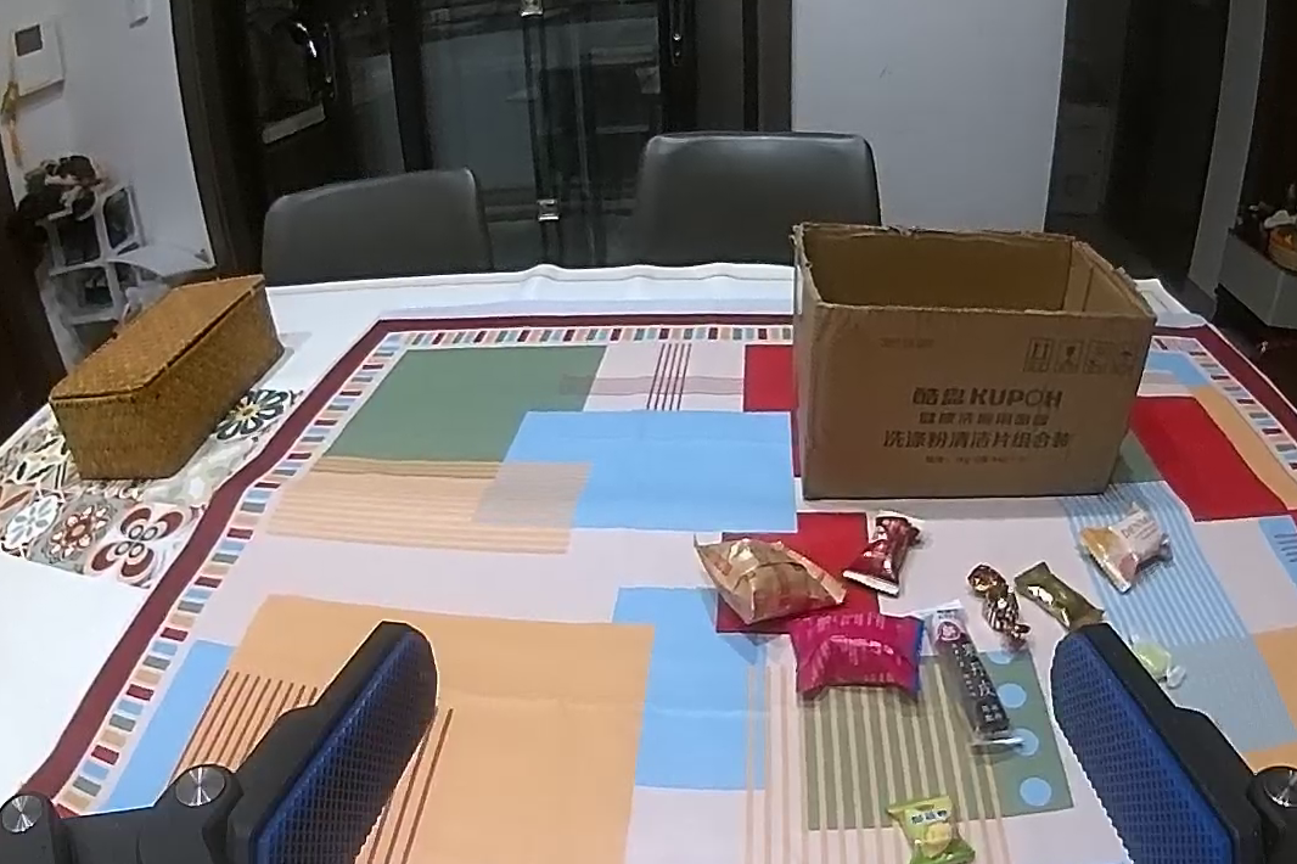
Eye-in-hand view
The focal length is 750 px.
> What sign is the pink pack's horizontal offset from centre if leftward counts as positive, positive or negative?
negative
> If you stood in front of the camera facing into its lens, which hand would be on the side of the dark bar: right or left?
left
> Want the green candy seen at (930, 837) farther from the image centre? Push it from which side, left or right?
left
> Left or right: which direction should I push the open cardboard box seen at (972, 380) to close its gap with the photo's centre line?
left
